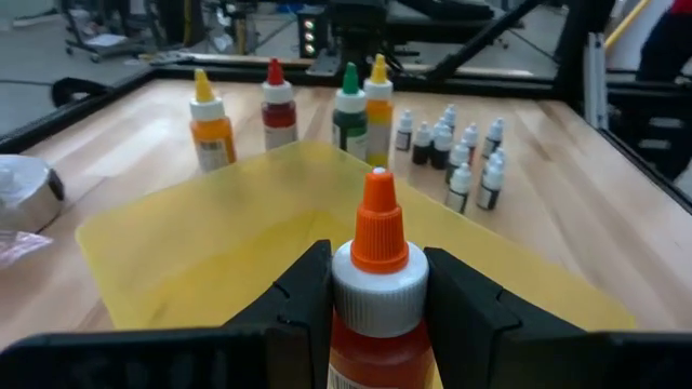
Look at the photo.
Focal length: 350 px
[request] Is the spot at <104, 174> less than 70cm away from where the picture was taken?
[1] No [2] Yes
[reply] [2]
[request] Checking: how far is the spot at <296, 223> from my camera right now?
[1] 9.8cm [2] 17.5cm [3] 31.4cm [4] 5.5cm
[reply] [3]
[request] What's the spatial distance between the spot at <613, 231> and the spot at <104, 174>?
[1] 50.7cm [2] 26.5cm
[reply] [1]
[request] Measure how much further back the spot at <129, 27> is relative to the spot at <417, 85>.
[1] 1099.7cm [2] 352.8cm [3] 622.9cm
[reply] [2]
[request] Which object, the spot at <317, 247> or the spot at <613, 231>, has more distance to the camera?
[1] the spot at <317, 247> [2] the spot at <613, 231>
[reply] [2]
